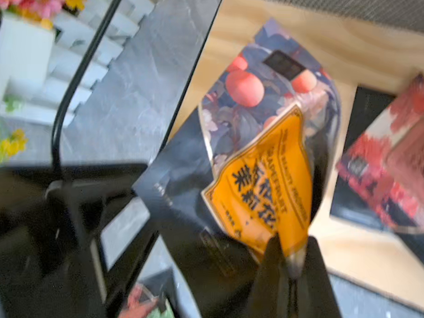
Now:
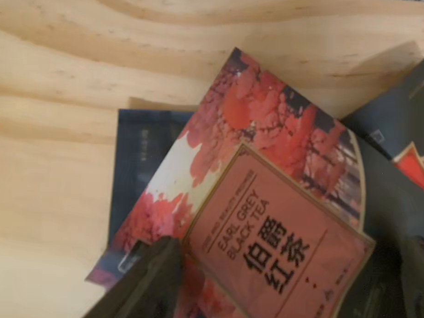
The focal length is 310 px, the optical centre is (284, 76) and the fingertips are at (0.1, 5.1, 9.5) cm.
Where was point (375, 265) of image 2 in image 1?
out of view
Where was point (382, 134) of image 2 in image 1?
out of view
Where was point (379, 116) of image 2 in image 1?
out of view
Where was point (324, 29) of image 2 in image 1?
out of view
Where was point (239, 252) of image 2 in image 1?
[418, 167]
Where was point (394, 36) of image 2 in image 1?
out of view
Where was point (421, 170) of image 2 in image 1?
out of view
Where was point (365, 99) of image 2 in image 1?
out of view
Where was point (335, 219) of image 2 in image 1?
out of view
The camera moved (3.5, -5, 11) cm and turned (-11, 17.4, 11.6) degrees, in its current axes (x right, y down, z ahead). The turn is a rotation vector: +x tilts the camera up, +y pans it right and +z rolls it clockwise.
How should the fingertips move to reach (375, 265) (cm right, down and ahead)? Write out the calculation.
Match in image 1: out of view, so can't triangulate
Depth by eye ≈ 9.0 cm
Right of the camera ≈ 2.6 cm
Down from the camera ≈ 5.1 cm
From the fingertips = (right, down, depth) - fingertips = (2.6, 5.1, 9.0) - (0.1, 5.1, 9.5) = (2.5, 0.0, -0.5) cm
If I closed now, would that point be between the fingertips? maybe
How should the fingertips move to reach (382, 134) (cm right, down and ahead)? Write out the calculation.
Match in image 1: out of view, so can't triangulate
Depth by eye ≈ 9.8 cm
Right of the camera ≈ 3.0 cm
Down from the camera ≈ 1.7 cm
From the fingertips = (right, down, depth) - fingertips = (3.0, 1.7, 9.8) - (0.1, 5.1, 9.5) = (2.9, -3.4, 0.3) cm
If I closed now, would that point be between the fingertips? no
